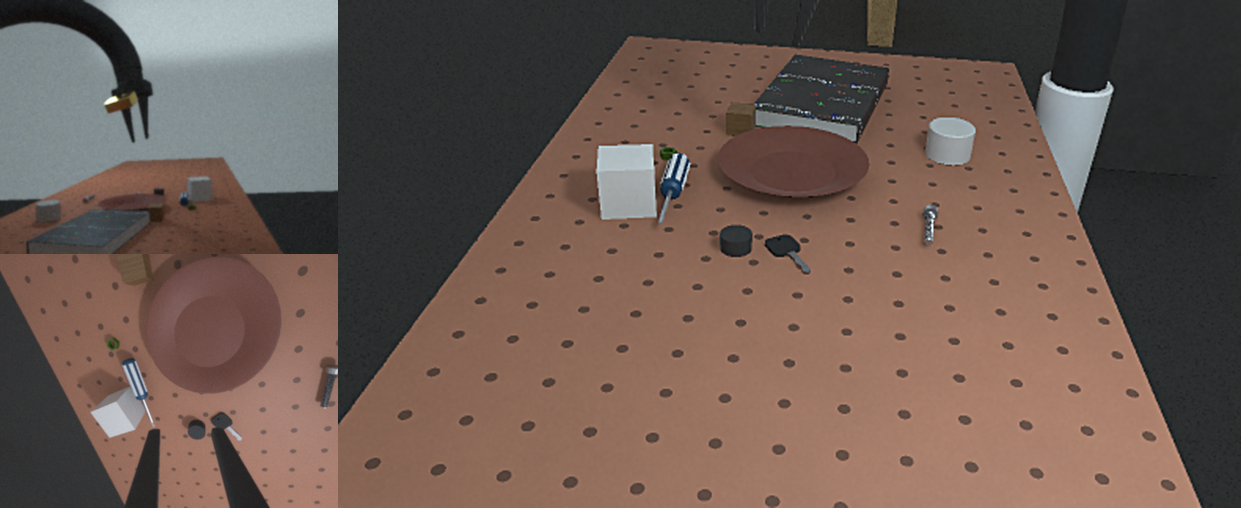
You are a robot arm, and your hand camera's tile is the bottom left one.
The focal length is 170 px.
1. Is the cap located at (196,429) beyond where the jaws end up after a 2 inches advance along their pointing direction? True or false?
True.
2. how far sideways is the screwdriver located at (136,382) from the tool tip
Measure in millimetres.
57 millimetres to the left.
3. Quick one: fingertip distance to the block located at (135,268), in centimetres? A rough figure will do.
18 centimetres.
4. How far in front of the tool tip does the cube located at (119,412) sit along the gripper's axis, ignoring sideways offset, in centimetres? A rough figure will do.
11 centimetres.
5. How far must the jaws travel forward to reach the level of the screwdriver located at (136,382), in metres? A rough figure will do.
0.14 metres.
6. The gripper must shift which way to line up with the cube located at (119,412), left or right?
Left.
